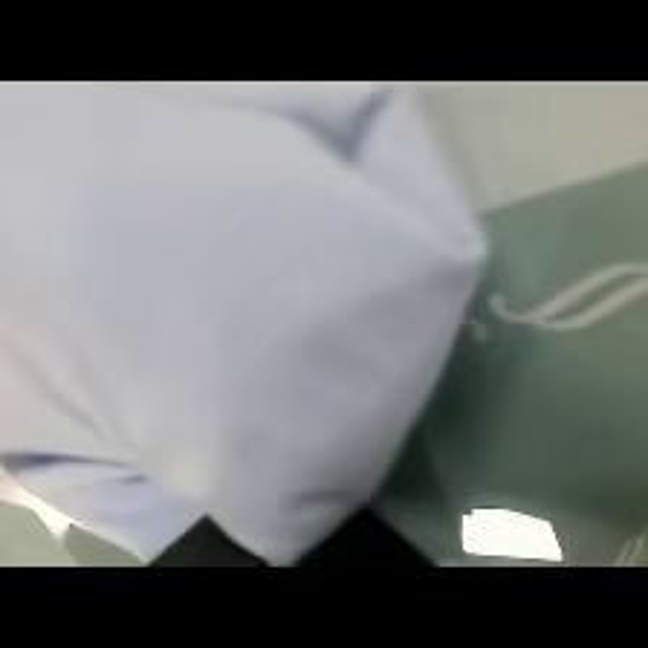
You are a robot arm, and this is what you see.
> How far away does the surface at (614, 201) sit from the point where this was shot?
9.9 cm
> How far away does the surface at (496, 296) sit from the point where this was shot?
11.9 cm
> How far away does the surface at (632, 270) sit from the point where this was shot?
10.1 cm
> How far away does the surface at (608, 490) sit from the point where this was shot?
11.7 cm
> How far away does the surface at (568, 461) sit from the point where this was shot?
12.1 cm
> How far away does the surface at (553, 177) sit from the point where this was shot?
10.4 cm
